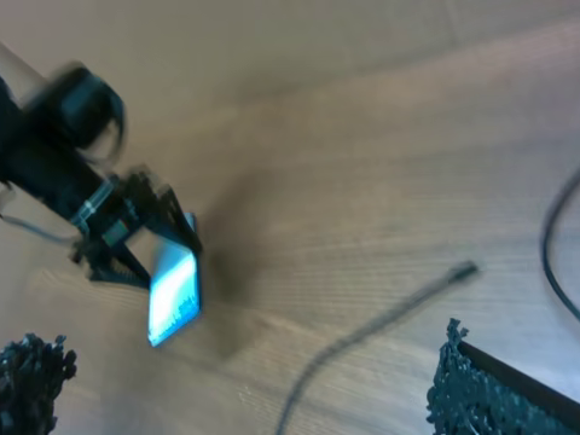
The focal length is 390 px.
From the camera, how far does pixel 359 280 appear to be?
1.402ft

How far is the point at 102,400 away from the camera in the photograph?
54.6 cm

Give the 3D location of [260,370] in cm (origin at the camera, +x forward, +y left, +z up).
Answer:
(43.6, 3.4, -17.1)

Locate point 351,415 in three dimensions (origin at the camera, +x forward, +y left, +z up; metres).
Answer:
(0.367, -0.055, -0.182)

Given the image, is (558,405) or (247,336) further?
(247,336)

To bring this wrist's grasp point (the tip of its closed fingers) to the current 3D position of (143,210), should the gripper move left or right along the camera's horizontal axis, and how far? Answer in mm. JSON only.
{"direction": "left", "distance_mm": 131}

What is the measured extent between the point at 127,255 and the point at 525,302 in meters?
0.392

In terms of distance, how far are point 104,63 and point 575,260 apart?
2.595 ft

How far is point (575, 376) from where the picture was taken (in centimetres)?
30.4

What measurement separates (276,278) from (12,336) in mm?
671

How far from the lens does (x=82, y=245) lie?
37.7cm

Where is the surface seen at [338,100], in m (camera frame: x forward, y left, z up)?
(0.586, -0.071, 0.172)

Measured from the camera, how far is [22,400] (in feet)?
0.245

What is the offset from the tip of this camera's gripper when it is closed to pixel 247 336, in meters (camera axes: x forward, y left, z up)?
(0.373, 0.043, -0.108)

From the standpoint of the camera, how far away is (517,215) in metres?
0.379

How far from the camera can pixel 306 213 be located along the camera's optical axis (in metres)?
0.512

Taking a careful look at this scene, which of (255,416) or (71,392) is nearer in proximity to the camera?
(255,416)

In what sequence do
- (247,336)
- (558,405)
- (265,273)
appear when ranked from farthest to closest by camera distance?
1. (265,273)
2. (247,336)
3. (558,405)

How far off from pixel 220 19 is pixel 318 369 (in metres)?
0.498

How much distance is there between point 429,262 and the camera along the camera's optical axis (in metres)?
0.399

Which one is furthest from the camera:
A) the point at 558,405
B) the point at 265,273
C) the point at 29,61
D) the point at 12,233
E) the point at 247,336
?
the point at 12,233

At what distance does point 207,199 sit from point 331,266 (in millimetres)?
276

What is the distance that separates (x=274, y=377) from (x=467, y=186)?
28.3 cm

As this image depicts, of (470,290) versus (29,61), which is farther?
(29,61)

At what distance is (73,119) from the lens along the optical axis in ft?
1.142

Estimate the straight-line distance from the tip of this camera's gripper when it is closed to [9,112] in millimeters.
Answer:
328

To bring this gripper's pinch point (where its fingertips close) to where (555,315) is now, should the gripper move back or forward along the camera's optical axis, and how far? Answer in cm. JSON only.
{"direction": "forward", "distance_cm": 23.3}
